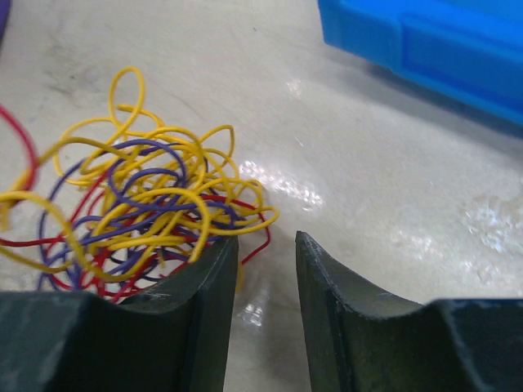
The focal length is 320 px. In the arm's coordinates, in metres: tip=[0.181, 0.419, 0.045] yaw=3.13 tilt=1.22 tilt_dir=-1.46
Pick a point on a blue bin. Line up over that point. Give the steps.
Blue bin: at (458, 48)
Going straight down, the gripper lands at: (281, 249)
Offset right in the picture ≈ 0.087 m
Offset up in the picture ≈ 0.067 m
Picture right, in the arm's axes = (cos(yaw), sin(yaw)) = (cos(3.13), sin(3.13)) = (-1.000, 0.012)
Picture up, in the arm's axes = (-sin(yaw), cos(yaw)) = (-0.012, -1.000)
Move = offset right * picture right + offset up * picture up = 0.087 * (-1.000, 0.012) + 0.067 * (-0.012, -1.000) = (-0.088, -0.066) m
New position = tip + move = (0.181, 0.419) + (-0.088, -0.066) = (0.093, 0.353) m
Length of the move = sqrt((-0.088)^2 + (-0.066)^2) = 0.110 m
Lined up before moving (within 0.02 m)? 0.110 >= 0.02, so no
